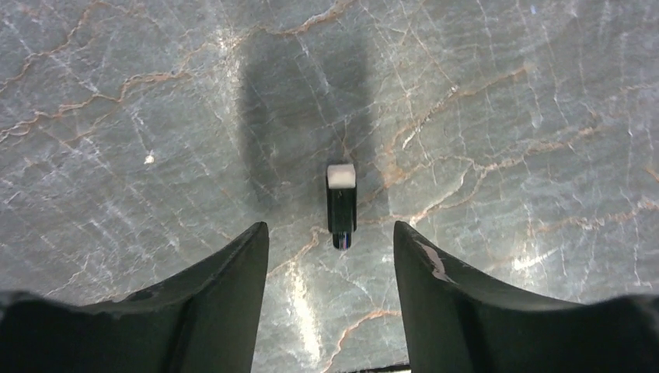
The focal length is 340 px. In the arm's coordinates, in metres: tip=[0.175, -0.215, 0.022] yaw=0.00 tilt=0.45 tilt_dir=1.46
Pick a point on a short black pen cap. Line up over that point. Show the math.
Short black pen cap: at (340, 203)
Spot straight below the gripper: (330, 229)
Gap right in the image ≈ 0.005 m
Gap up in the image ≈ 0.013 m
Image right, in the arm's axes = (cos(yaw), sin(yaw)) = (cos(0.00), sin(0.00)) = (1.000, 0.000)
Image up, in the arm's axes = (-sin(yaw), cos(yaw)) = (0.000, 1.000)
Move = gap right · image right + gap up · image up = 0.005 · (1.000, 0.000) + 0.013 · (0.000, 1.000) = (0.005, 0.013) m
Goal = tip + move = (0.175, -0.215) + (0.005, 0.013) = (0.180, -0.202) m
Length of the move = √(0.005² + 0.013²) = 0.014 m
Lined up before moving (within 0.02 m)? 0.014 < 0.02, so yes
